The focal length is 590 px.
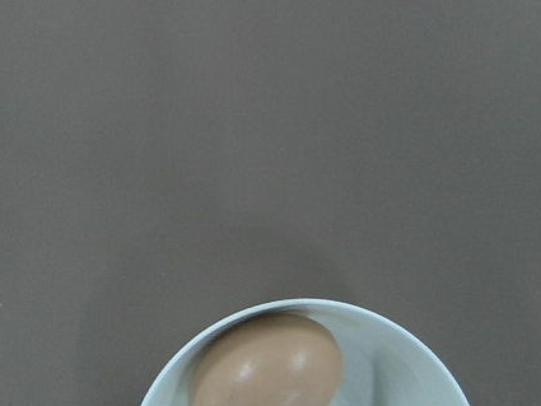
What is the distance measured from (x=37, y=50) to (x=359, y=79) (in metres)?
0.137

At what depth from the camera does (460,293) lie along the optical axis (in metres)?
0.253

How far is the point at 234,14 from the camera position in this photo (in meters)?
0.249

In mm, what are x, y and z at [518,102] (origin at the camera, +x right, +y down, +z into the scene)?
(106, -43, 254)

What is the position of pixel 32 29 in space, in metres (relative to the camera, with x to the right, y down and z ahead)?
(-0.101, -0.073, 0.244)

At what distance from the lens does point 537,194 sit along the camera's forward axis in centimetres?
25.5

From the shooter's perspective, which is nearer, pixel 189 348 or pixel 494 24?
pixel 189 348

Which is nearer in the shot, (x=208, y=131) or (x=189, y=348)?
(x=189, y=348)

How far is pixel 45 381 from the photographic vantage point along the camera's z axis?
0.244 meters

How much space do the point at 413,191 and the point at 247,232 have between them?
0.072 m

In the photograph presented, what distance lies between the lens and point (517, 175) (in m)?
0.254

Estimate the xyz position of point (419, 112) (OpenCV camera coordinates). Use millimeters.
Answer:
(63, -38, 252)

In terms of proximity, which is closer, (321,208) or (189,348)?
(189,348)

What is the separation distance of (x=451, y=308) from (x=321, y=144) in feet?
0.288

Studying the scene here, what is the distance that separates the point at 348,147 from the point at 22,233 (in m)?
0.142

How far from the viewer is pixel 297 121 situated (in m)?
0.250

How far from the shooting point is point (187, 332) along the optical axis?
0.248m

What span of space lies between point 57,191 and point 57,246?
0.023 meters

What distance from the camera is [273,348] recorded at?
8.25 inches

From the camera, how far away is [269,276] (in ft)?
0.817

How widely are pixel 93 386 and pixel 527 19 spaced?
0.240 m
